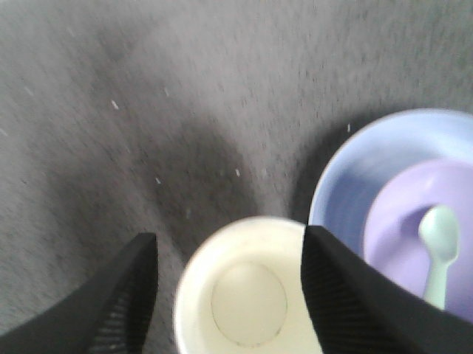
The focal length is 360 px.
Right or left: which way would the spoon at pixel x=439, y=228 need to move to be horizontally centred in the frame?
left
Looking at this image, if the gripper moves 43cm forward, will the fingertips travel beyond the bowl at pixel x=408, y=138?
Yes.
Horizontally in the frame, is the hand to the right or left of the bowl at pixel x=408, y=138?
left
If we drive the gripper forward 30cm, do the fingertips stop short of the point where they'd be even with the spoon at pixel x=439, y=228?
No.
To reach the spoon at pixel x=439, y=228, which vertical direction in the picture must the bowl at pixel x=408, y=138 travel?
down
